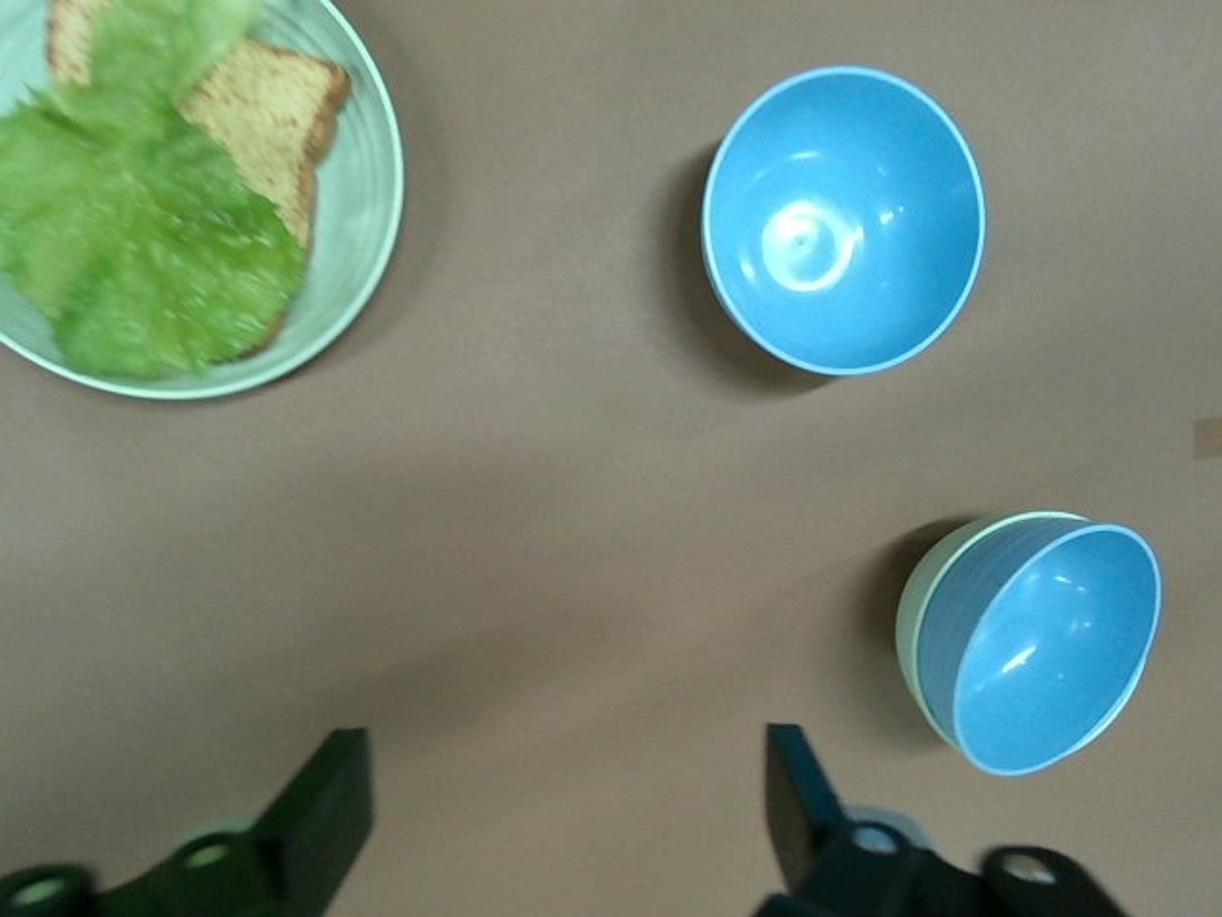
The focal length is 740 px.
Before I do anything, I need to know how wide the blue bowl located at (842,220) is.
Options: 12.9 cm | 46.7 cm | 19.8 cm | 30.4 cm
12.9 cm
